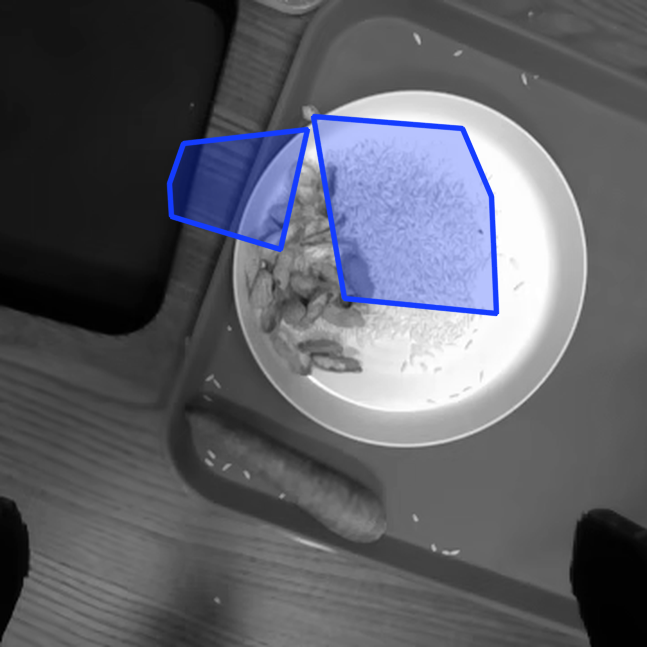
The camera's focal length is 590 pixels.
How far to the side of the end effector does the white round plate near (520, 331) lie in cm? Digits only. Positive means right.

+12.3

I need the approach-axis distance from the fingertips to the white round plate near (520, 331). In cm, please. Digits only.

22.3

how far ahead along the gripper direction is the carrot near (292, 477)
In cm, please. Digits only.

18.0

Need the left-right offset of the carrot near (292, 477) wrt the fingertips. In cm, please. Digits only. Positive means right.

-0.5

